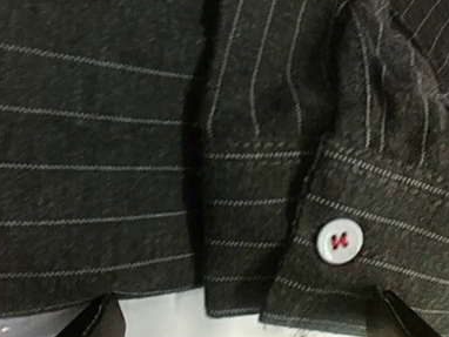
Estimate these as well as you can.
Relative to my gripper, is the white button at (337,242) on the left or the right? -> Right.
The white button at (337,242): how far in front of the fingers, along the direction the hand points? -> 13 millimetres.
